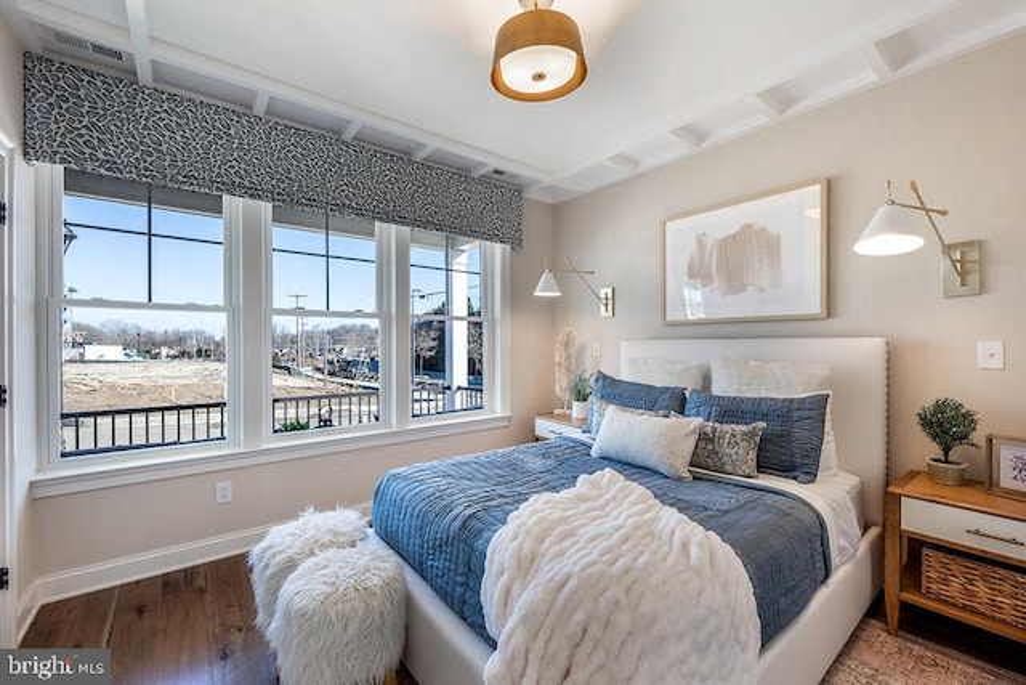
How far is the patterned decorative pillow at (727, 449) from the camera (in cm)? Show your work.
Opposite edges: (693, 451), (758, 450)
Physical size ≈ 30.9 cm
Size in pixels = √((758 − 693)² + (451 − 450)²) = 65 px
Focal length ≈ 440 px
Depth = focal length × physical size ÷ size in pixels = 440 × 30.9 ÷ 65 = 209.2 cm
